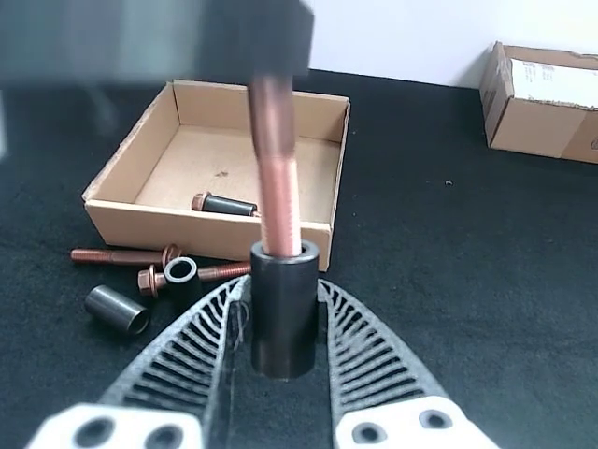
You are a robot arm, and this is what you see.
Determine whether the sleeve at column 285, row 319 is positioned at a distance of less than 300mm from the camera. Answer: Yes.
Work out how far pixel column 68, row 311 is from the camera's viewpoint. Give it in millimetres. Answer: 252mm.
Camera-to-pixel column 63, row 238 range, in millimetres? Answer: 292mm.
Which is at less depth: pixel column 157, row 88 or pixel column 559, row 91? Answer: Pixel column 559, row 91.
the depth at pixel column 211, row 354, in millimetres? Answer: 97mm.
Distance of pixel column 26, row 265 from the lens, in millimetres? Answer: 275mm.
